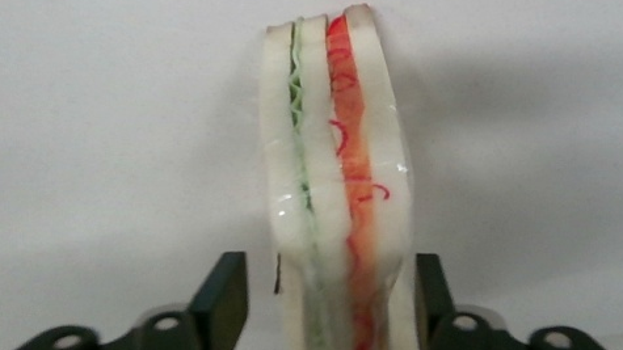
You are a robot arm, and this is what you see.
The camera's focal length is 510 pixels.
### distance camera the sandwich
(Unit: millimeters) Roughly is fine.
158 millimeters

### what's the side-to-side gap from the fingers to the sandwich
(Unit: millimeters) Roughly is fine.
2 millimeters right

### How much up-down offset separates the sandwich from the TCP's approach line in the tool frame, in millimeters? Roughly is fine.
18 millimeters up

